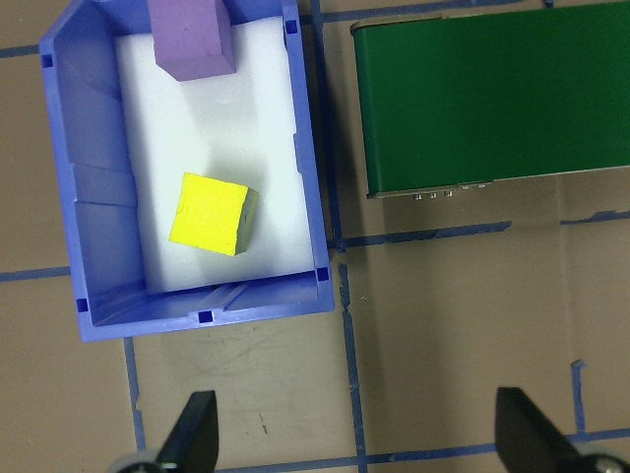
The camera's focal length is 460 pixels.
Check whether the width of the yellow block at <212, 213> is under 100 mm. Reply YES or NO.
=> YES.
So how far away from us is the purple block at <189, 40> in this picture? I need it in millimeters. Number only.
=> 397
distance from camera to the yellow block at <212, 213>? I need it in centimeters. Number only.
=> 40
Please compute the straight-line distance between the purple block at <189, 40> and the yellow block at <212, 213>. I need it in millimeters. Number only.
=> 151
